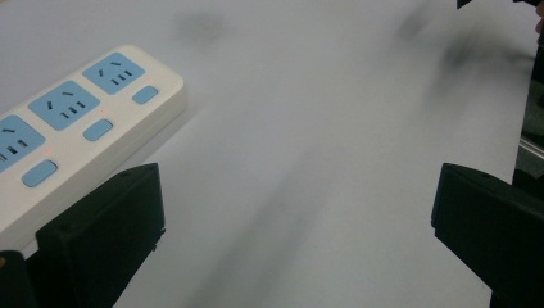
closest between pixel (236, 198) and pixel (267, 13):
pixel (236, 198)
camera-to-pixel (96, 53) distance:
26.1cm
pixel (433, 193) depth from viewpoint:
24.1cm
closer to viewer pixel (99, 95) vs pixel (524, 290):
pixel (524, 290)
pixel (172, 150) camera depth:
22.5cm
distance pixel (267, 13) to pixel (236, 198):
23.2cm
